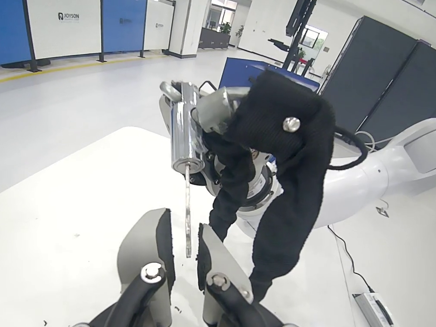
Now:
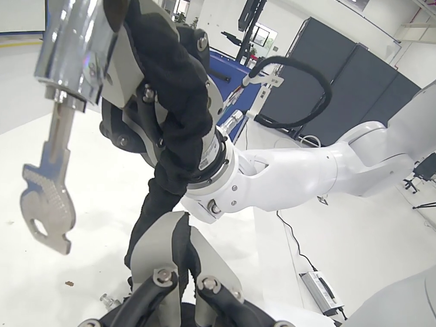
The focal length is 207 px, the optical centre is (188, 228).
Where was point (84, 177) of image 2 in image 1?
[138, 193]
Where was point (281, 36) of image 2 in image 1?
[332, 36]
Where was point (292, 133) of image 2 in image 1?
[346, 138]
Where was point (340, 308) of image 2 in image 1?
out of view
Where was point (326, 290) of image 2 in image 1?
[383, 314]
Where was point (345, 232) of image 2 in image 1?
[409, 249]
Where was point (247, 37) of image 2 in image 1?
[295, 42]
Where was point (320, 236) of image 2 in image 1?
[379, 252]
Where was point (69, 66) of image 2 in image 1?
moved
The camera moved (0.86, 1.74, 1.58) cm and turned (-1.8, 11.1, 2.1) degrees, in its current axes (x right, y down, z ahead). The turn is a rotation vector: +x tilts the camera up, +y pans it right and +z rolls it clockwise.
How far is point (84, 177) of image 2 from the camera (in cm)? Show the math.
Match in image 1: (138, 193)
Lens distortion: small
Without the rotation = (138, 193) rotated by (1.8, -11.1, -2.1) degrees = (91, 186)
Shift in y = 186 - 177 = 9 px, too small to triangulate
Depth: about 41.0 cm
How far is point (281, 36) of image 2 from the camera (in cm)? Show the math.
Match in image 1: (332, 36)
Lens distortion: too large to triangulate
Depth: about 417.7 cm
